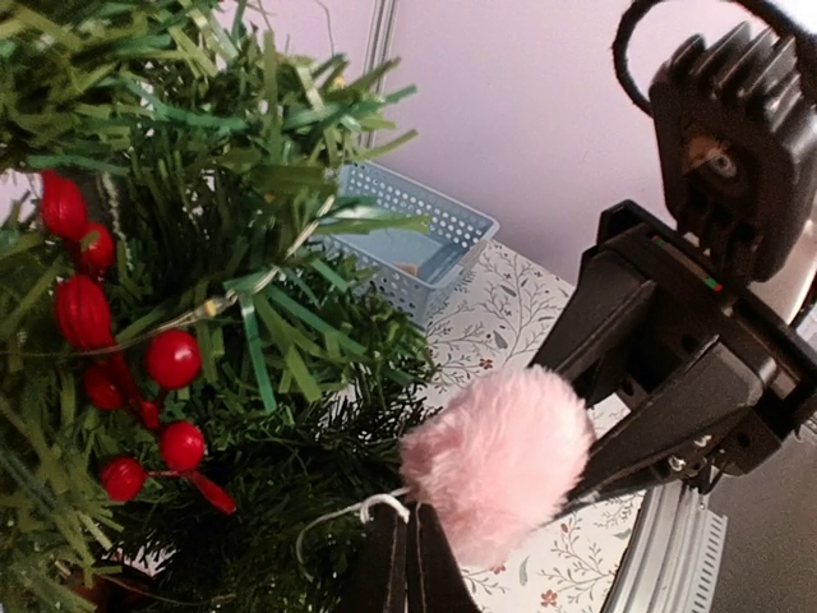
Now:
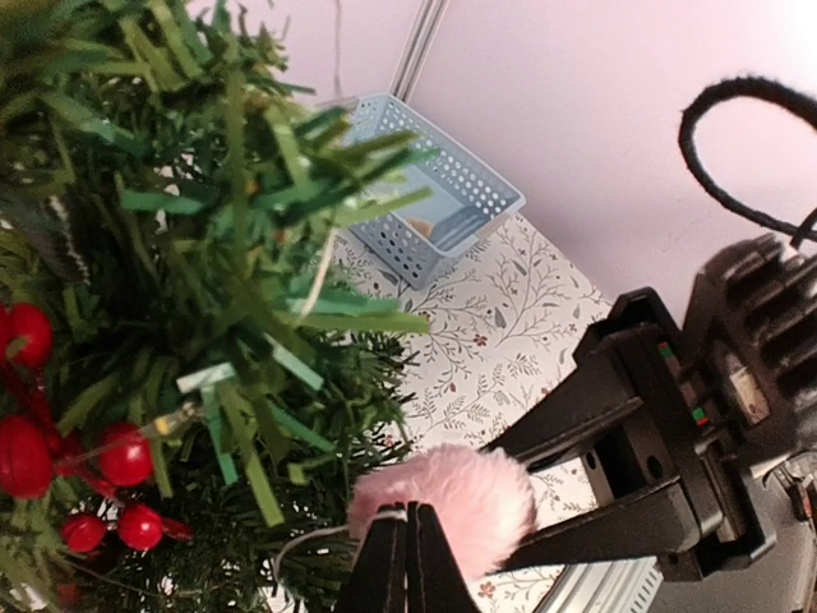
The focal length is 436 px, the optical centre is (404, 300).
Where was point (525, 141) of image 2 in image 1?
[487, 172]
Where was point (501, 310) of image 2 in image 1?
[499, 333]
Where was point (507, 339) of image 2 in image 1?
[511, 357]
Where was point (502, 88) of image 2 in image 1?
[455, 128]
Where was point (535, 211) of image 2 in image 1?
[511, 236]
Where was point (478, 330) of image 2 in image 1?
[481, 354]
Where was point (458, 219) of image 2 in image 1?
[440, 257]
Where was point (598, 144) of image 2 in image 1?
[555, 158]
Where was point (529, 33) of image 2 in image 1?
[468, 70]
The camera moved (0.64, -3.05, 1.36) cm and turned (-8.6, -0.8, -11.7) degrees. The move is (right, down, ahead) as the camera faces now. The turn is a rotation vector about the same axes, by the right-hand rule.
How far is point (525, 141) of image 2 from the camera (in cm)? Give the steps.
Match in image 1: (487, 172)
Lens distortion: too large to triangulate
Estimated depth ≈ 70.5 cm
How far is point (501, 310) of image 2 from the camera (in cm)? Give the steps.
Match in image 1: (499, 333)
Lens distortion: small
With the camera's turn undone = (499, 333) rotated by (8.6, 0.8, 11.7) degrees = (503, 287)
Parallax in y = 287 - 310 = -23 px
Pixels from centre = 287 - 300 = -13 px
Depth = (focal length * move down - pixels from centre * move ahead) / parallax = (436 * (-3.05) - (-13) * 1.36) / (-23) = (-1329.8 - (-17.68)) / (-23) = -1312.12 / (-23) = 57.0 cm
